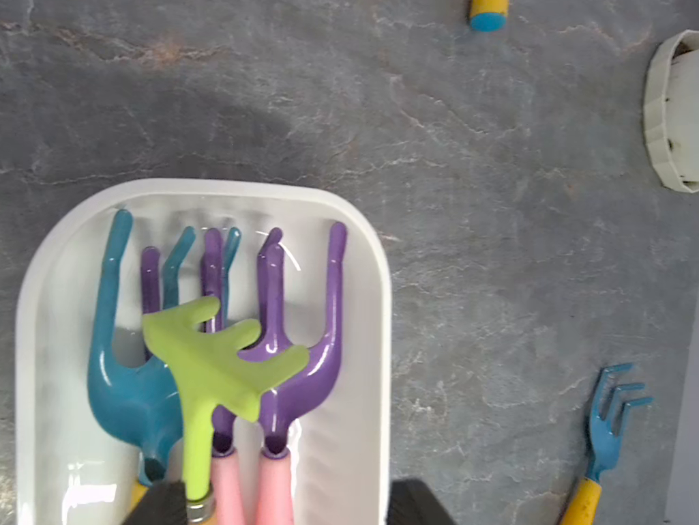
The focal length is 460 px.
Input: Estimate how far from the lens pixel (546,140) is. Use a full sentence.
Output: The estimated depth of pixel (546,140) from the camera is 0.43 metres.
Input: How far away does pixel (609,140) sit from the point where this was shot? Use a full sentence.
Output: The distance between the lens and pixel (609,140) is 0.50 metres.
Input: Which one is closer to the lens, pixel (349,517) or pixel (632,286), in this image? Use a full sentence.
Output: The nearer to the camera, of pixel (349,517) and pixel (632,286), is pixel (349,517).
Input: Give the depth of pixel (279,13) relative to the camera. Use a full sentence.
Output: The distance from the camera to pixel (279,13) comes out to 0.26 metres.
